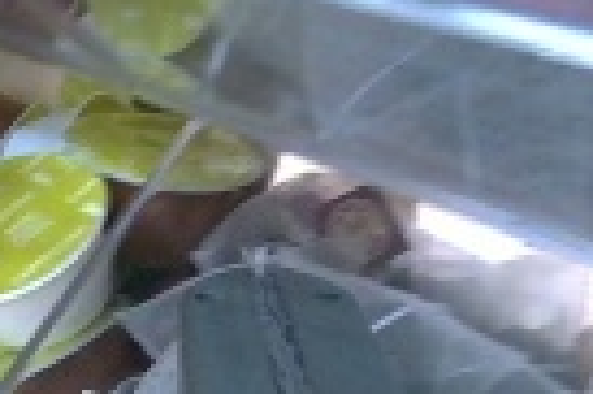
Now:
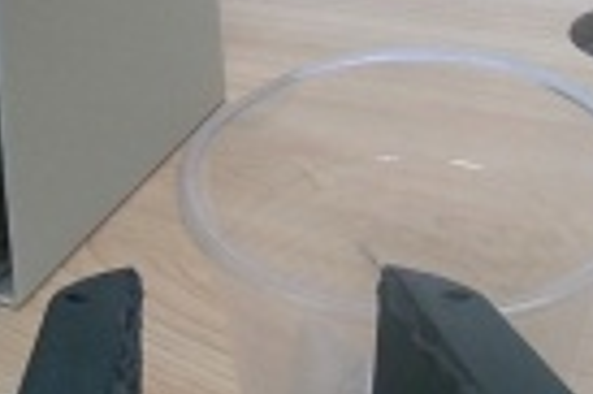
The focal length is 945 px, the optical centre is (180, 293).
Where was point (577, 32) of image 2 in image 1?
out of view
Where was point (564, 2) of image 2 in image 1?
out of view
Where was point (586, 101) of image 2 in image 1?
out of view
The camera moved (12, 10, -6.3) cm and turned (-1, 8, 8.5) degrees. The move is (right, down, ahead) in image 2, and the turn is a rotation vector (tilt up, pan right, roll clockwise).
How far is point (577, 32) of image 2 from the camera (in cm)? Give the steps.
In image 1: out of view, so can't triangulate
Depth by eye ≈ 35.7 cm
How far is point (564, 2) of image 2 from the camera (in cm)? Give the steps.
In image 1: out of view, so can't triangulate
Depth by eye ≈ 37.5 cm
